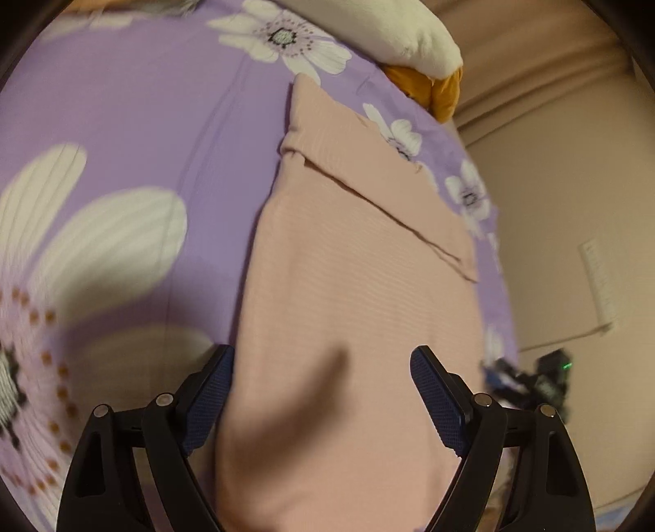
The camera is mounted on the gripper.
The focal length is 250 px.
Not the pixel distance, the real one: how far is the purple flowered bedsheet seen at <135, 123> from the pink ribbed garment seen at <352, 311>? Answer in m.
about 0.204m

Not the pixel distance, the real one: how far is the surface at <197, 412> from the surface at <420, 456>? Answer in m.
about 0.201m

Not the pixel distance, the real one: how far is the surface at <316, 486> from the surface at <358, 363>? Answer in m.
about 0.087m

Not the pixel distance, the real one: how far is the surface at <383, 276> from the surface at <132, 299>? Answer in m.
about 0.186m

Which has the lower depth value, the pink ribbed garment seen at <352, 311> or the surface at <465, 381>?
the pink ribbed garment seen at <352, 311>

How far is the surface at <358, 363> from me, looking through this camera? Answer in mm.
about 164mm

